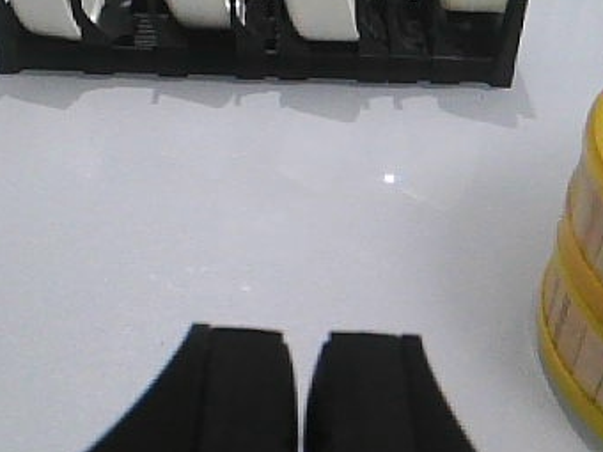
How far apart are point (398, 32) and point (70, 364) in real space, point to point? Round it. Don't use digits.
Thirty-eight centimetres
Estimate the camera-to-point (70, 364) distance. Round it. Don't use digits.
Forty-five centimetres
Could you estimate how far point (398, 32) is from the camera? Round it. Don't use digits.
Sixty-nine centimetres
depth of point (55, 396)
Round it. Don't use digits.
Forty-four centimetres
